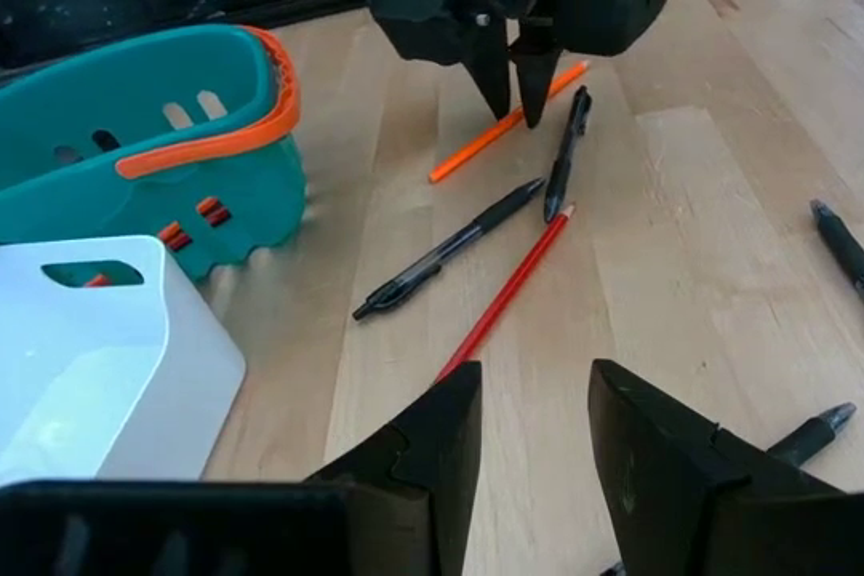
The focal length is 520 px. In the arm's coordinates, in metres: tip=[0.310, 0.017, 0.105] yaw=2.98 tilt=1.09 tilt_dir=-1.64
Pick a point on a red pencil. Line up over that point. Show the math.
Red pencil: at (511, 296)
Spot straight below the gripper: (579, 548)
Error right in the image ≈ -0.021 m
Error up in the image ≈ 0.125 m
Image right, in the arm's axes = (cos(yaw), sin(yaw)) = (cos(2.98), sin(2.98)) = (-0.987, 0.161)
Image up, in the arm's axes = (-sin(yaw), cos(yaw)) = (-0.161, -0.987)
Move = error right × image right + error up × image up = -0.021 × (-0.987, 0.161) + 0.125 × (-0.161, -0.987) = (0.001, -0.127) m
New position = tip + move = (0.310, 0.017) + (0.001, -0.127) = (0.311, -0.110) m
Distance to move = √(0.001² + (-0.127)²) = 0.127 m
Lined up before moving (within 0.02 m)? 0.127 ≥ 0.02, so no
